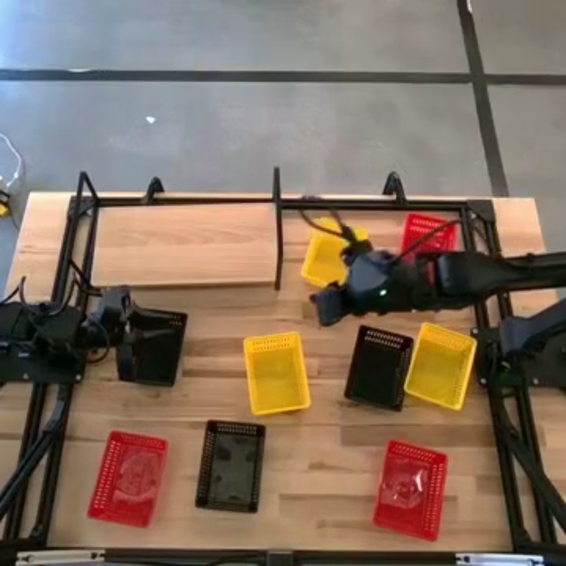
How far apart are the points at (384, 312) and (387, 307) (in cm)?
1.2
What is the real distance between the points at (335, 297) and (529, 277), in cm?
26.0
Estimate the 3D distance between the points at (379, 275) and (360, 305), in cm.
12.2
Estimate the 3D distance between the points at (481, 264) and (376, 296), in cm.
15.3
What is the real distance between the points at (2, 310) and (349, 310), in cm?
58.5
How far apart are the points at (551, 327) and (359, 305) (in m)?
0.33
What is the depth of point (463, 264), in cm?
67.8
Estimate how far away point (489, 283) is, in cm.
66.3
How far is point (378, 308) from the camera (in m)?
0.76
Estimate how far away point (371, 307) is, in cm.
76.6
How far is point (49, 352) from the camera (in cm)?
91.1
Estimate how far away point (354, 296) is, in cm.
77.7
